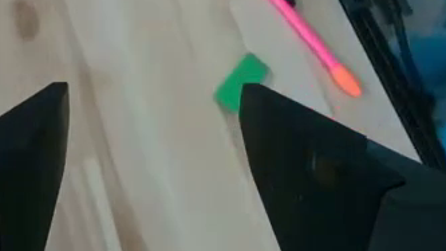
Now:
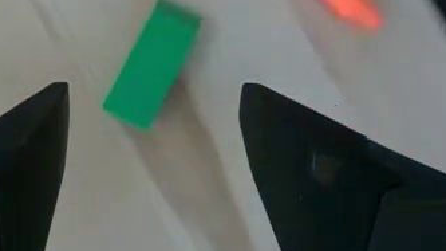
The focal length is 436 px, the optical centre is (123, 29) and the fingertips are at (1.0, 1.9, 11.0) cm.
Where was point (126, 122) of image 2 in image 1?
[223, 108]
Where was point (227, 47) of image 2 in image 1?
[278, 86]
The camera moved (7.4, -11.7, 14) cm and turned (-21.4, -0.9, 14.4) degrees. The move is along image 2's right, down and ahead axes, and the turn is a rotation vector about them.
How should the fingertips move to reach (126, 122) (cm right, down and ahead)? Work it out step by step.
In image 1: (223, 108)
Lens distortion: small
With the camera's turn undone = (223, 108) rotated by (21.4, 0.9, -14.4) degrees = (228, -84)
Shift in y = -84 - 122 = -206 px
Pixels from centre = -84 - 29 = -113 px
Depth = (focal length * move down - pixels from centre * move ahead) / shift = (436 * (-11.7) - (-113) * 14) / (-206) = (-5101.2 - (-1582)) / (-206) = -3519.2 / (-206) = 17.1 cm
Right of the camera = (x - centre x) * depth / focal length = (126 - 123) * 17.1 / 436 = 0.1 cm
Down from the camera = (y - centre y) * depth / focal length = (122 - 29) * 17.1 / 436 = 3.6 cm
Offset = (right, down, depth) - fingertips = (0.1, 3.6, 17.1) - (1.0, 1.9, 11.0) = (-0.9, 1.7, 6.1) cm
Is that point where the fingertips would close? no
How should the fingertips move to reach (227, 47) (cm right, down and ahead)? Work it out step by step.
In image 1: (278, 86)
Lens distortion: small
With the camera's turn undone = (278, 86) rotated by (21.4, 0.9, -14.4) degrees = (281, -122)
Shift in y = -122 - 47 = -169 px
Pixels from centre = -122 - 29 = -151 px
Depth = (focal length * move down - pixels from centre * move ahead) / shift = (436 * (-11.7) - (-151) * 14) / (-169) = (-5101.2 - (-2114)) / (-169) = -2987.2 / (-169) = 17.7 cm
Right of the camera = (x - centre x) * depth / focal length = (227 - 123) * 17.7 / 436 = 4.2 cm
Down from the camera = (y - centre y) * depth / focal length = (47 - 29) * 17.7 / 436 = 0.7 cm
Offset = (right, down, depth) - fingertips = (4.2, 0.7, 17.7) - (1.0, 1.9, 11.0) = (3.2, -1.2, 6.7) cm
Is that point where the fingertips would close? no
